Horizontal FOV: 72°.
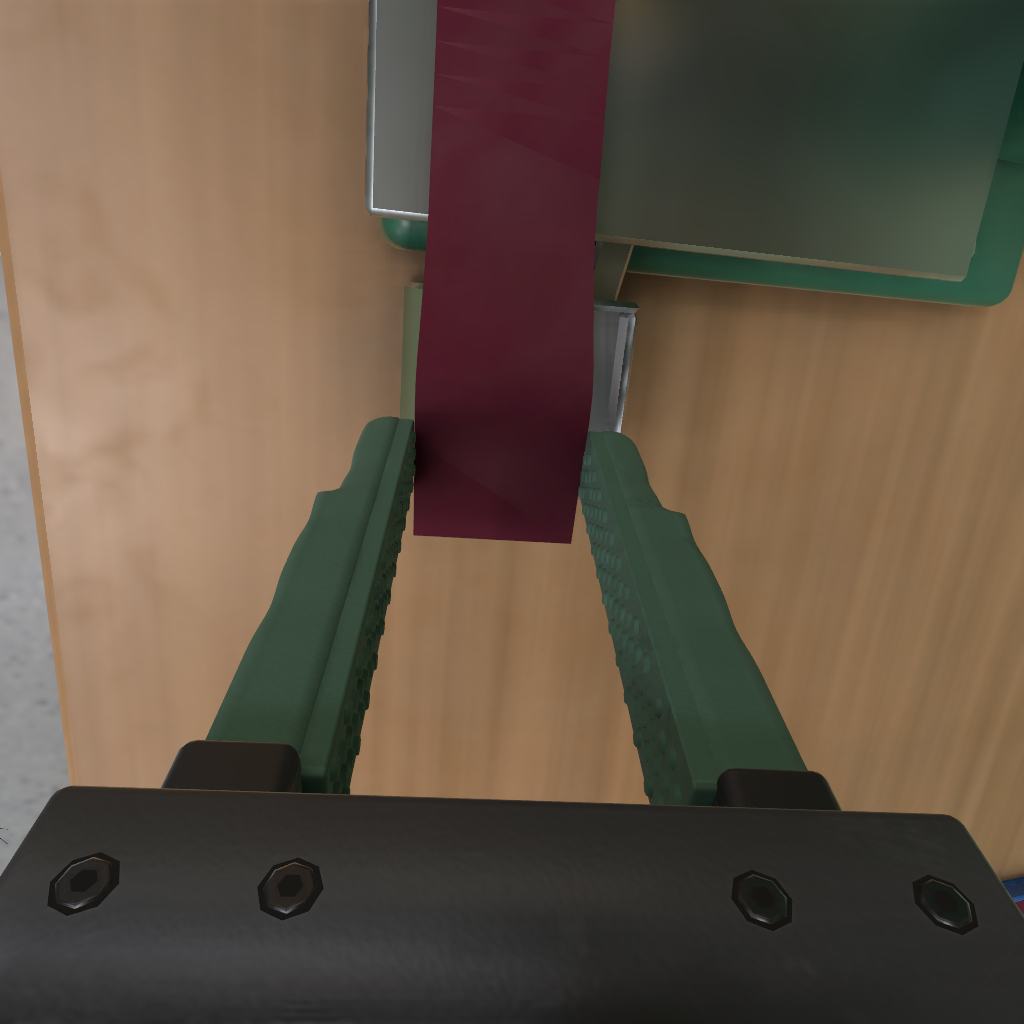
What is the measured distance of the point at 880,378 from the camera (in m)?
0.313

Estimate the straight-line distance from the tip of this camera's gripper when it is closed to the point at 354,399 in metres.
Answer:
0.101

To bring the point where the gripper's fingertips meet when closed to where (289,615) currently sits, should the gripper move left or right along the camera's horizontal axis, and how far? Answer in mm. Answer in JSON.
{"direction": "left", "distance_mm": 28}

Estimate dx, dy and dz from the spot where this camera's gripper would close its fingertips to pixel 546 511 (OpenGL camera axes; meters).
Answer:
(0.012, -0.013, -0.006)

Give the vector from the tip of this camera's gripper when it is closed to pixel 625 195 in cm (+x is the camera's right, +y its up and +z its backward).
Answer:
(3.3, 7.0, -1.7)

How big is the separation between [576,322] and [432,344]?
3.4 cm

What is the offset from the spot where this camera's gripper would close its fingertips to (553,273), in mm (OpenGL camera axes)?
(13, 43, 2)

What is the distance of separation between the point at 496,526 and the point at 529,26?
0.115 metres

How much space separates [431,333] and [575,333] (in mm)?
33

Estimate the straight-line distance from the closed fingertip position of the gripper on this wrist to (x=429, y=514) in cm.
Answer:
2.3

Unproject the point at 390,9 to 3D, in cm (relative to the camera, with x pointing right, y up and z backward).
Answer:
(-2.7, 11.2, -15.6)

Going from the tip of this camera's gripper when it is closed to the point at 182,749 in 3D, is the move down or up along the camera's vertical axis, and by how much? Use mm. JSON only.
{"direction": "down", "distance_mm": 38}

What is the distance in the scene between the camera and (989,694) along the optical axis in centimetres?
40.6

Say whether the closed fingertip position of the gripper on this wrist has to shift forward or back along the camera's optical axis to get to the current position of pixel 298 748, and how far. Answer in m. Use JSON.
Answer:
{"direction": "back", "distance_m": 0.091}

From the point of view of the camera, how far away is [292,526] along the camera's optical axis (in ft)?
0.844

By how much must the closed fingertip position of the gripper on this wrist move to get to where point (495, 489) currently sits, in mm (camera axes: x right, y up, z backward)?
(-1, -8, -2)

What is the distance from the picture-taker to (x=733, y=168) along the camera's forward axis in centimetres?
19.0

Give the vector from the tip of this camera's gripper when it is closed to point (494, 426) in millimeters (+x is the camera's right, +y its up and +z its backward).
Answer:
(-1, 6, 6)

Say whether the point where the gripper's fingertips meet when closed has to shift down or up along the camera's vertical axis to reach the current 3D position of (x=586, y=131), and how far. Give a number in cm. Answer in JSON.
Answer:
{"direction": "up", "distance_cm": 7.6}

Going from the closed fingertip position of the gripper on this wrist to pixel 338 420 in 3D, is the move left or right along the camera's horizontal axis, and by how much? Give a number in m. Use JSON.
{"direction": "left", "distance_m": 0.059}
